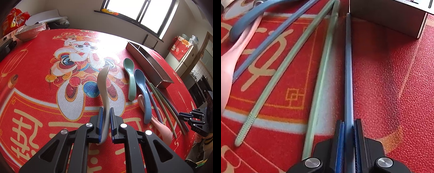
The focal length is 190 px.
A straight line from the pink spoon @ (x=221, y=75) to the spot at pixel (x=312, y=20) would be 4 inches long.
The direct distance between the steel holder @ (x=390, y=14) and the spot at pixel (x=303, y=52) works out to 4 inches.
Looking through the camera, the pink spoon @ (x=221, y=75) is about 6 inches away.
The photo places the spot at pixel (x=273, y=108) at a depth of 6 inches.
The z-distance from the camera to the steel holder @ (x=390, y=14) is 7 inches.
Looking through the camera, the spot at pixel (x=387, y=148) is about 5 inches away.
